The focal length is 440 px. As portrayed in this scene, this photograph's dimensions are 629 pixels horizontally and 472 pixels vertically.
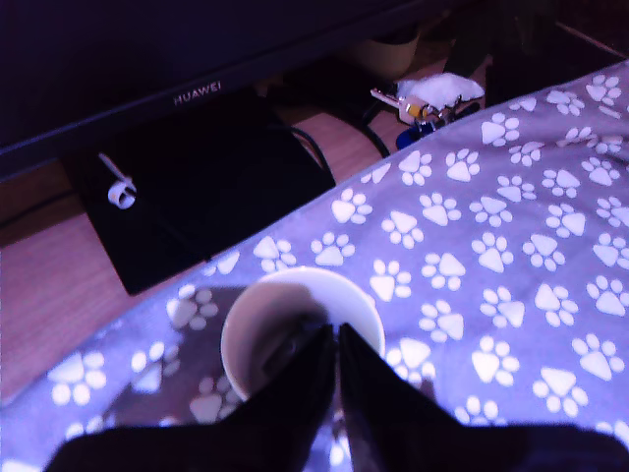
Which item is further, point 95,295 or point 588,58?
point 588,58

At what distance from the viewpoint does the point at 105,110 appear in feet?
0.78

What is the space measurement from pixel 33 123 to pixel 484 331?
0.30m

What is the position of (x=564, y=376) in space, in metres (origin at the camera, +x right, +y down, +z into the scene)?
(0.166, 0.091, 0.299)

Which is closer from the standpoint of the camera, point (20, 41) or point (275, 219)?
point (20, 41)

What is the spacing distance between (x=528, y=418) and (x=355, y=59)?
34.9 cm

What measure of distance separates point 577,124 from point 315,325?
28.2 centimetres

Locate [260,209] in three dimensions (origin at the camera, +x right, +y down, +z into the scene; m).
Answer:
(-0.045, -0.024, 0.349)

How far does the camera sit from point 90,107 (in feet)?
0.76

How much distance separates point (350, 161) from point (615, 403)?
26.4 centimetres

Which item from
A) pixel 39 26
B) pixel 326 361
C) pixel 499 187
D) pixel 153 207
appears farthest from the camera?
pixel 499 187

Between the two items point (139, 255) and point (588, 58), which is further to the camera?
point (588, 58)

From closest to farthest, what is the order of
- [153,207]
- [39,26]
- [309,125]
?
[39,26] < [153,207] < [309,125]

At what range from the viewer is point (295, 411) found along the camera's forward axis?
0.266 ft

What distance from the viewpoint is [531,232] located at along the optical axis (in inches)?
14.16

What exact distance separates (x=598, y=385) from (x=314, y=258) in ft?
0.69

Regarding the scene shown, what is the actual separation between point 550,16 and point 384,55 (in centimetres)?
16.5

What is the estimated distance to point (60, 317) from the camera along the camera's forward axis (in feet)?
1.00

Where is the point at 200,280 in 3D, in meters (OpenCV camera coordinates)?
(-0.081, 0.028, 0.306)

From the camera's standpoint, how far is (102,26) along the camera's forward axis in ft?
0.67

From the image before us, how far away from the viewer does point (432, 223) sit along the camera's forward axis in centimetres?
35.8

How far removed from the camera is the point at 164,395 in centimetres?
27.3

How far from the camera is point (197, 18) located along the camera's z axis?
0.746 ft
